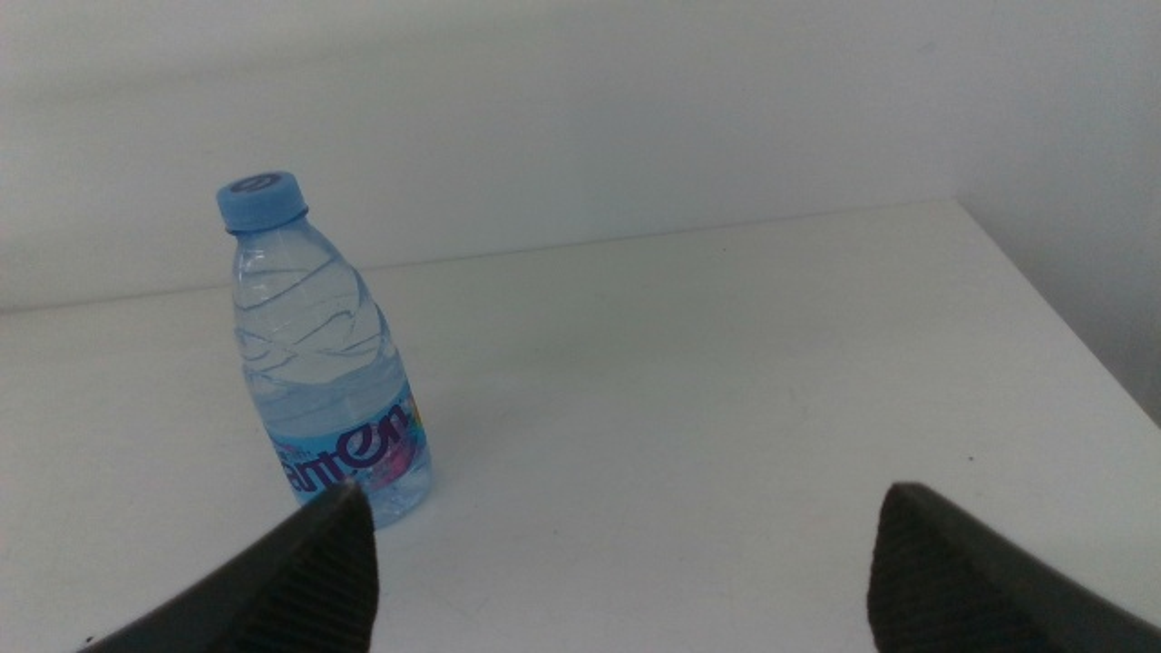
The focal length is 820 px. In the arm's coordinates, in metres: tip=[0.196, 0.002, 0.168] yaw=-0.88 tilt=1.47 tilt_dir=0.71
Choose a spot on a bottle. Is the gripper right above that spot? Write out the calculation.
Bottle: at (323, 374)
Going straight down, the gripper lands: below the image
Gap right in the image: about -0.125 m
Gap up in the image: about 0.205 m
Image right, in the arm's axes = (cos(yaw), sin(yaw)) = (cos(-0.88), sin(-0.88)) = (0.637, -0.771)
Image up, in the arm's axes = (-sin(yaw), cos(yaw)) = (0.771, 0.637)
Move = gap right * image right + gap up * image up = -0.125 * (0.637, -0.771) + 0.205 * (0.771, 0.637) = (0.078, 0.227) m
New position = tip + move = (0.196, 0.002) + (0.078, 0.227) = (0.274, 0.229) m
Length of the move = sqrt(0.078^2 + 0.227^2) = 0.240 m
Lined up (within 0.02 m)? 0.240 >= 0.02, so no
